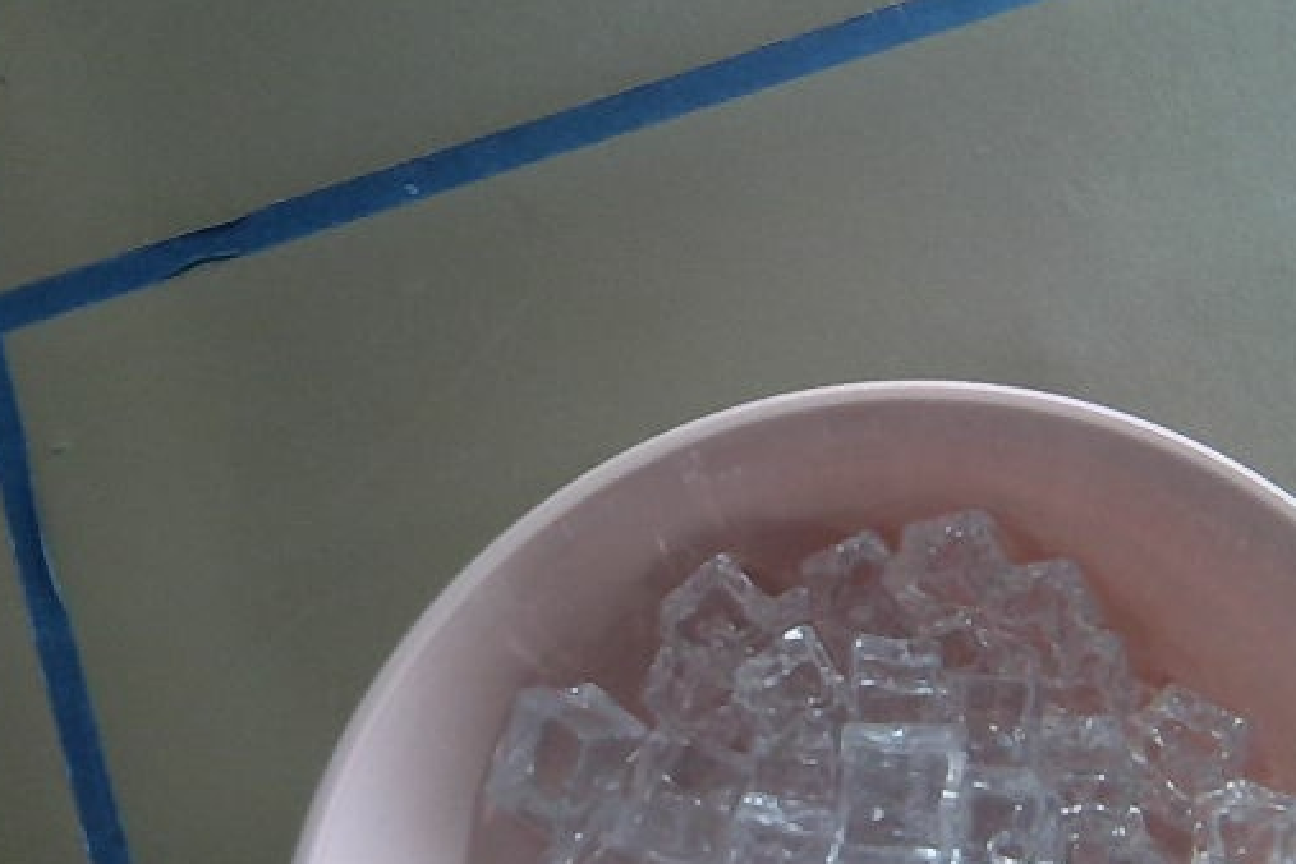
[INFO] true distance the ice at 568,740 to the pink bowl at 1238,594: 0.132 m
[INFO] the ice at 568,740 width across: 0.025 m
